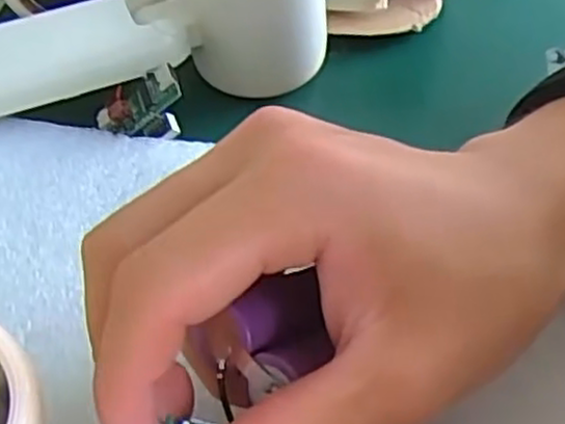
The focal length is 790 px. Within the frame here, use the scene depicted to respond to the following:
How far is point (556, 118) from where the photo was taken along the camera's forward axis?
233 millimetres

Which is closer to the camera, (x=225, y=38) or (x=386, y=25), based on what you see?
(x=225, y=38)

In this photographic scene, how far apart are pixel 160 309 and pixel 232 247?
1.8 centimetres

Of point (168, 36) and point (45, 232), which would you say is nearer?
point (45, 232)

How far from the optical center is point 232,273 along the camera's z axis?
15.3 centimetres

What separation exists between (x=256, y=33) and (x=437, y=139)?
0.361 ft

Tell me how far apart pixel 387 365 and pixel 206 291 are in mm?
41

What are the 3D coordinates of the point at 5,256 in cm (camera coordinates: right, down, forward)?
(-8.7, 1.4, 24.6)

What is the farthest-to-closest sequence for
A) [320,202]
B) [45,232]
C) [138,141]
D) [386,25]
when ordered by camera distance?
[386,25]
[138,141]
[45,232]
[320,202]

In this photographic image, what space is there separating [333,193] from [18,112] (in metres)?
0.17

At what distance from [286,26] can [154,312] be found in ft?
0.58

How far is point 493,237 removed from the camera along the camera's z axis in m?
0.18

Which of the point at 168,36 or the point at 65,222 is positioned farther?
the point at 168,36

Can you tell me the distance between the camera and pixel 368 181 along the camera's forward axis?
158mm

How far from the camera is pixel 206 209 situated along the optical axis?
15.7 centimetres

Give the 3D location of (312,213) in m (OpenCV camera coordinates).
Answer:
(0.006, 0.000, 0.152)

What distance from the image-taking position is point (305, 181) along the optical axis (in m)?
0.15

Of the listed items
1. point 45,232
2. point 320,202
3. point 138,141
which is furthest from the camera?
point 138,141

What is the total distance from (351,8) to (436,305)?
0.22m

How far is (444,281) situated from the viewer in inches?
6.48

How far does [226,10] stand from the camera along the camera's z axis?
294mm

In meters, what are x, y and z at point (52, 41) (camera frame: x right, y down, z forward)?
(-0.085, -0.063, 0.291)

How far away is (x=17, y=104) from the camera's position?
0.28m
